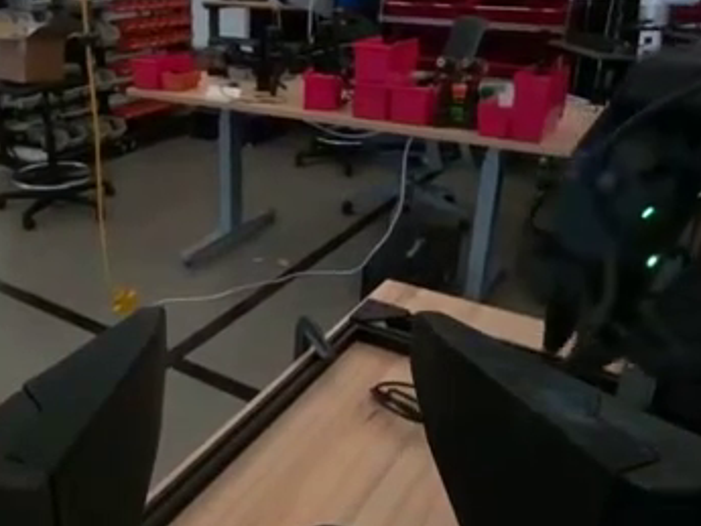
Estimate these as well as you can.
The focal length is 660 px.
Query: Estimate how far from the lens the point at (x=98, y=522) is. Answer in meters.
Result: 0.07
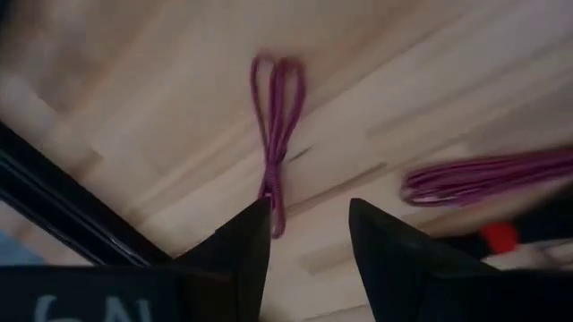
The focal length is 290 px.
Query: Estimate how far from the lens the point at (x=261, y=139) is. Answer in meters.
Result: 0.21
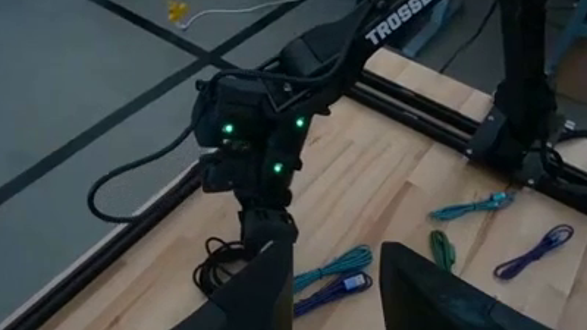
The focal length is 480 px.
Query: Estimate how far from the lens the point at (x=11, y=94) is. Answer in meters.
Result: 2.13
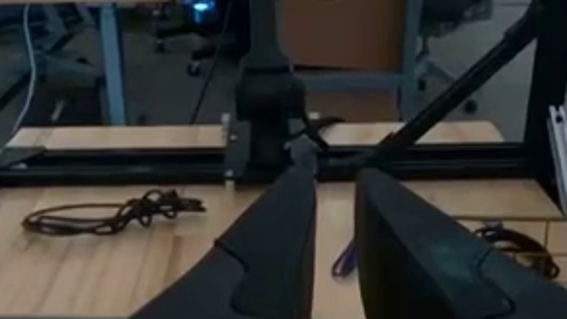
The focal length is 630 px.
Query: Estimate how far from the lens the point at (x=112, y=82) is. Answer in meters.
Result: 2.64
